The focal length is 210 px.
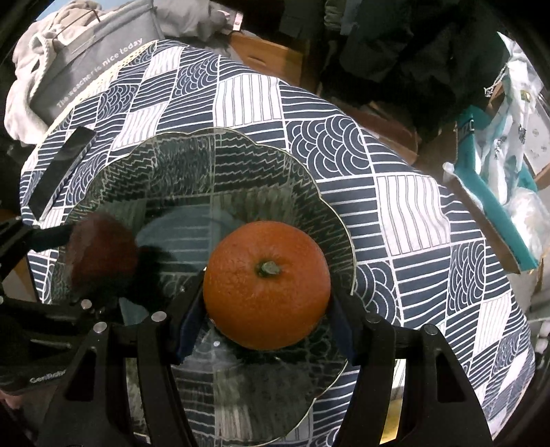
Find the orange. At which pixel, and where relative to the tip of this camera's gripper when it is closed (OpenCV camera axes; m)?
[266,285], offset (-0.001, -0.012, -0.049)

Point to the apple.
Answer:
(101, 251)

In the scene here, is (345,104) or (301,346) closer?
(301,346)

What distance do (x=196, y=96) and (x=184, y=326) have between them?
24.9cm

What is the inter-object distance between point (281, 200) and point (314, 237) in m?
0.054

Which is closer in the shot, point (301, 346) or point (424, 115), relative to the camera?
point (301, 346)

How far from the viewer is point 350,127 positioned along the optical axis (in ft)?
0.592

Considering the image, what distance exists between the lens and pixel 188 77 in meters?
0.231

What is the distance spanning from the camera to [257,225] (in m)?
0.100

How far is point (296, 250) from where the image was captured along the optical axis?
89 millimetres

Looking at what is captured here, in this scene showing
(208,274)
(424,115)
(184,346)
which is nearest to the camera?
(184,346)

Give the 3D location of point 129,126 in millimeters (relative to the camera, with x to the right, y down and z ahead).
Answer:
(-184, -130, 222)

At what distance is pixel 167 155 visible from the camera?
20.3 centimetres

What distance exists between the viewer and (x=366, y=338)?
2.50 inches

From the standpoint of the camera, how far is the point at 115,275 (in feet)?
0.357

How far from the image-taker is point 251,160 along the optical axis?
188mm

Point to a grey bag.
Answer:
(100, 62)

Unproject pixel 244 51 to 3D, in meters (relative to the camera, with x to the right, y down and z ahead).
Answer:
(-0.080, -0.631, 0.596)

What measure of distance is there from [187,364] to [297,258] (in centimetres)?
13.7

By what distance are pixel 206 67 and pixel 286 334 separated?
0.309 meters
